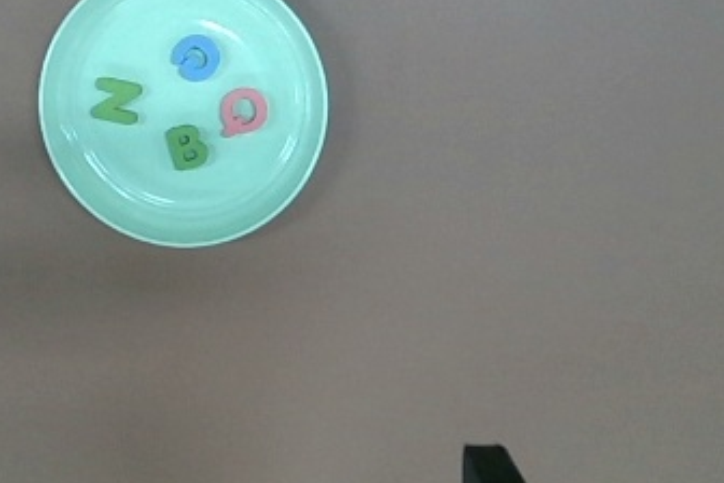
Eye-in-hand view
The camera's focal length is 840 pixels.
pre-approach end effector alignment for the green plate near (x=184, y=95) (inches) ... left by 1.9, up by 2.1
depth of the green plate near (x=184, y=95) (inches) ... 23.3
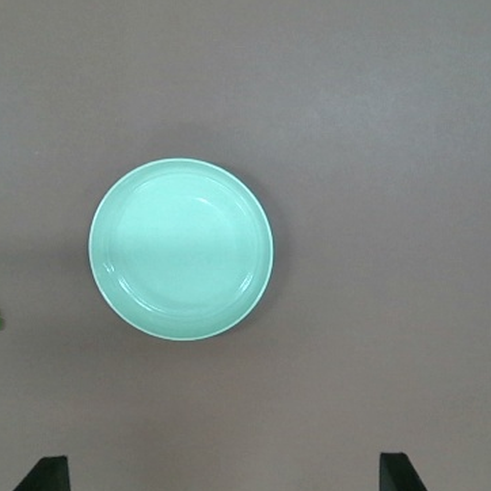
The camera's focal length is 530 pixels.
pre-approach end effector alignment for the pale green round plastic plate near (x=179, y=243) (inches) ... left by 2.9, up by 1.7
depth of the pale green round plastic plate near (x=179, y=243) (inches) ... 23.0
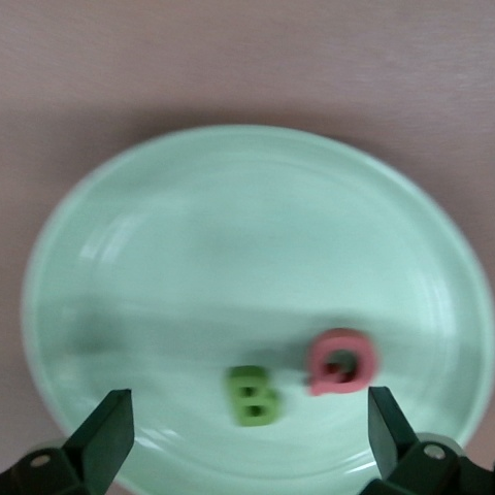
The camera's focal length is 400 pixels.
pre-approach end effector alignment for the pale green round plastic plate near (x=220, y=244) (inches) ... left by 0.5, up by 2.4
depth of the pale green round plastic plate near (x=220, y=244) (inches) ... 7.0
